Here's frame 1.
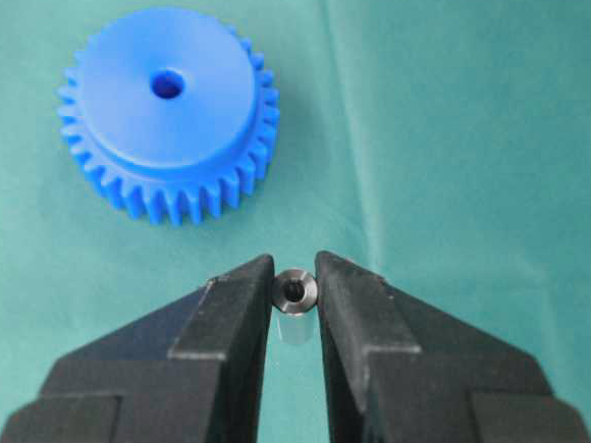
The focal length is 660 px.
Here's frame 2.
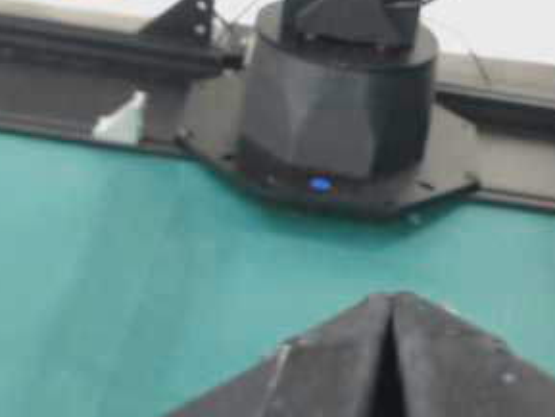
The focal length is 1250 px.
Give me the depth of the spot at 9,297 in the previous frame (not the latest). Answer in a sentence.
Seen from the camera, the spot at 9,297 in the previous frame (not the latest) lies at a depth of 24.7 cm.

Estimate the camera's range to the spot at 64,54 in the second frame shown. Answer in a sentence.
The distance from the camera to the spot at 64,54 in the second frame shown is 90.5 cm.

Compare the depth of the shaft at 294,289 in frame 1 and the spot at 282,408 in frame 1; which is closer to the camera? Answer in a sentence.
In the comparison between the shaft at 294,289 in frame 1 and the spot at 282,408 in frame 1, the closer to the camera is the shaft at 294,289 in frame 1.

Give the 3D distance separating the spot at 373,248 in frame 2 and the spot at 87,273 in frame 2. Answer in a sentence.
Measured in 3D, the distance from the spot at 373,248 in frame 2 to the spot at 87,273 in frame 2 is 15.7 cm.

